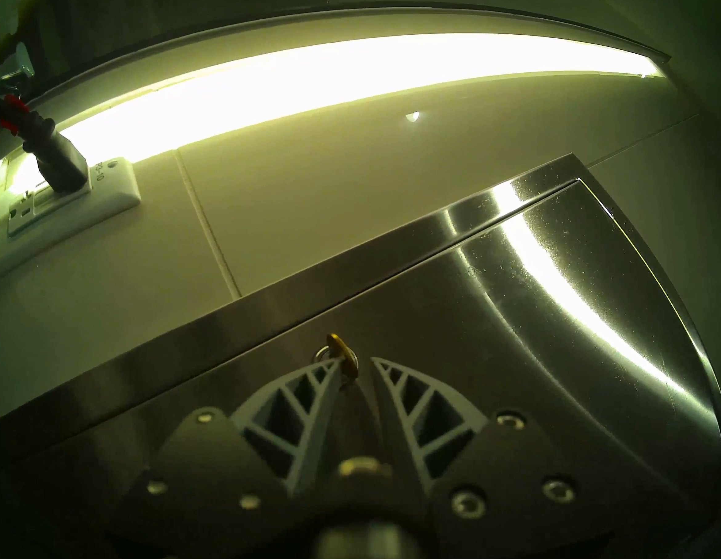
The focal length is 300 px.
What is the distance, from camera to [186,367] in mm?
130

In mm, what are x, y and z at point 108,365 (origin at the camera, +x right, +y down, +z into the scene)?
(-119, 41, 123)

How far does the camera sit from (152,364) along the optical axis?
127mm

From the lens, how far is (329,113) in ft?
0.72

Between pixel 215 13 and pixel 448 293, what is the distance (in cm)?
22.2

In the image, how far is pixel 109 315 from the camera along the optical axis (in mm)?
135

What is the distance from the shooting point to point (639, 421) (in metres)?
0.15

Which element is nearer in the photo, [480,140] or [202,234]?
[202,234]

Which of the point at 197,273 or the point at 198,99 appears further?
the point at 198,99

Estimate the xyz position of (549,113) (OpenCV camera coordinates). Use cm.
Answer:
(19.7, -17.3, 27.8)

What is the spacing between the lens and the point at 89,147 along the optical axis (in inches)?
6.71

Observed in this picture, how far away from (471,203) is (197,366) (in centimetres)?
19.0

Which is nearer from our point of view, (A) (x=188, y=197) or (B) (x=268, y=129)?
(A) (x=188, y=197)

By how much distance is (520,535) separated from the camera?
1.67 inches

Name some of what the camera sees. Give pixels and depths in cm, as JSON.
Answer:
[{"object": "key", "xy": [348, 355], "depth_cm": 13.8}]

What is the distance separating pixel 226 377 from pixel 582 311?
0.693ft

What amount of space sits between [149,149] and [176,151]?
0.02 meters

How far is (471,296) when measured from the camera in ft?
0.55
